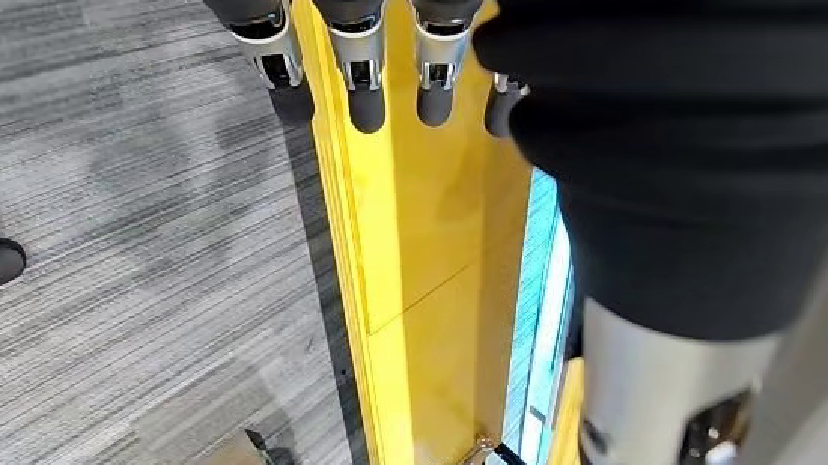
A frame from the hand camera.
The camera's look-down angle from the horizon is 37°.
